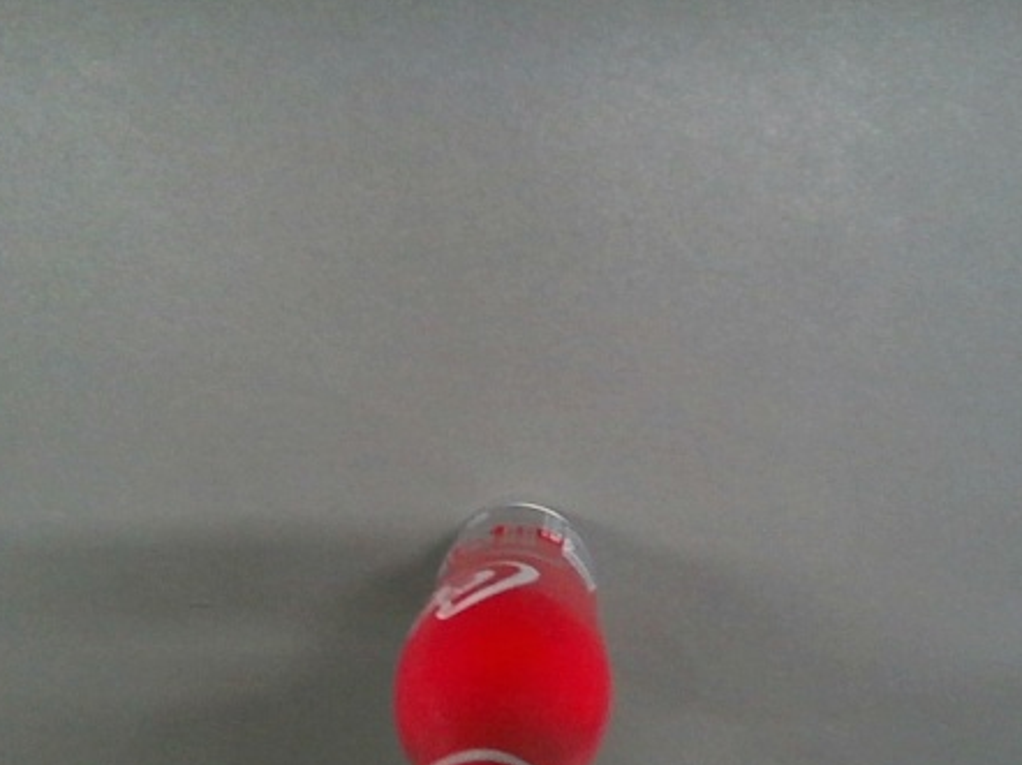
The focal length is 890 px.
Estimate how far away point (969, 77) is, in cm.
28.0
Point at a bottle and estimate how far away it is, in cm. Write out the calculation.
Location: (505, 664)
Endpoints: (398, 731), (601, 733)
Apparent span = √((601 − 398)² + (733 − 731)²) = 203 px
True span ≈ 4.2 cm
Distance from the camera = focal length × true span / apparent span = 890 × 4.2 / 203 = 18.4 cm
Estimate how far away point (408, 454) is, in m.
0.301
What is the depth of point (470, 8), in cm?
27.7
